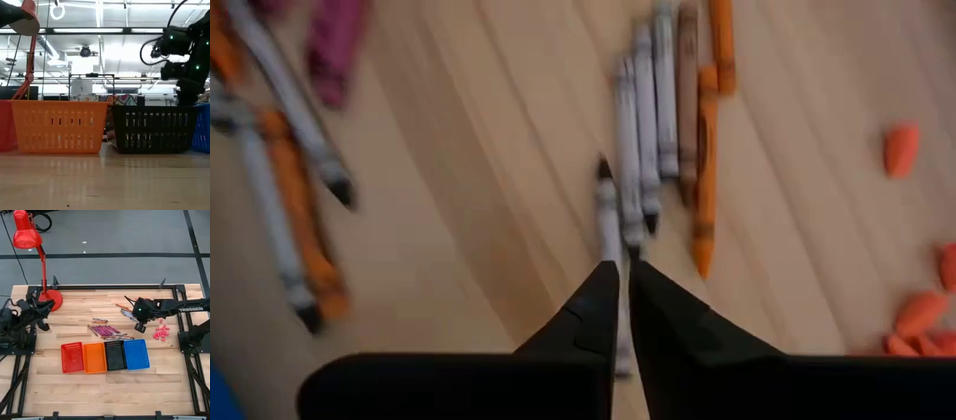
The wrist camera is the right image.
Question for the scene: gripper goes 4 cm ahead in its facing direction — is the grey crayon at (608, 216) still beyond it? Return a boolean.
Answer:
True
